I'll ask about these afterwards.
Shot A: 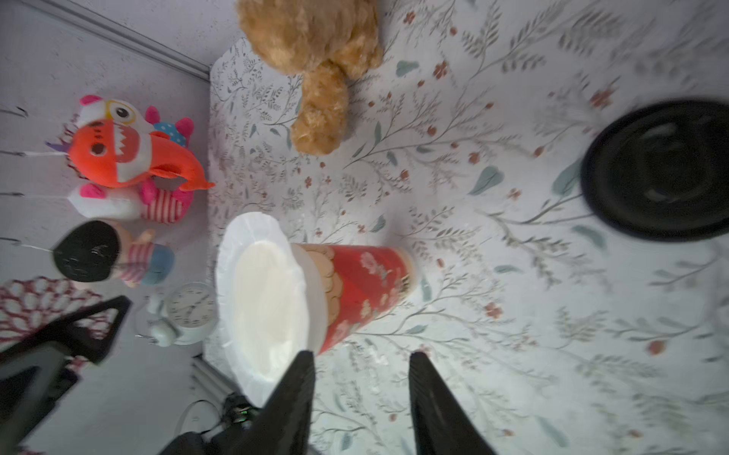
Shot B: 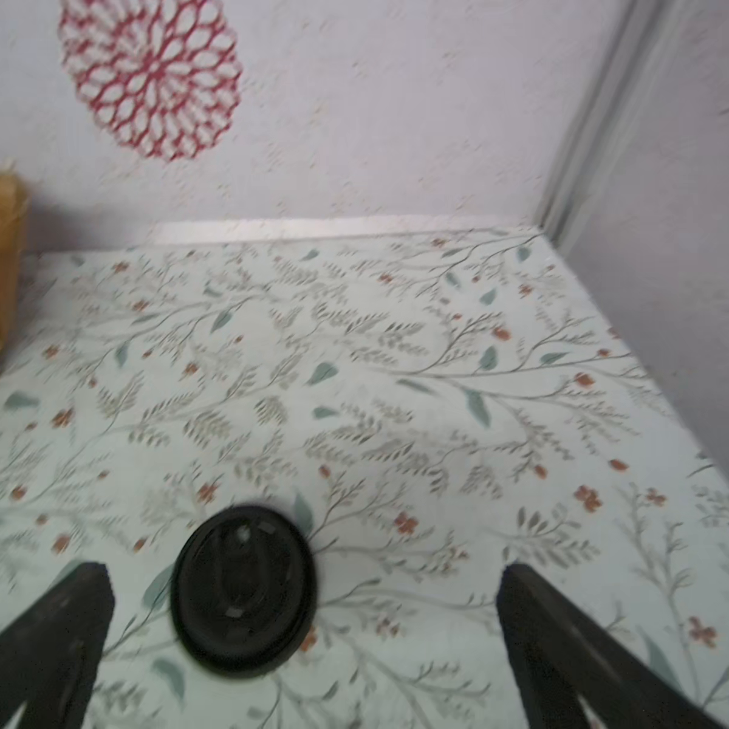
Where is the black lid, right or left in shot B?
Left
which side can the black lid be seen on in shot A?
Right
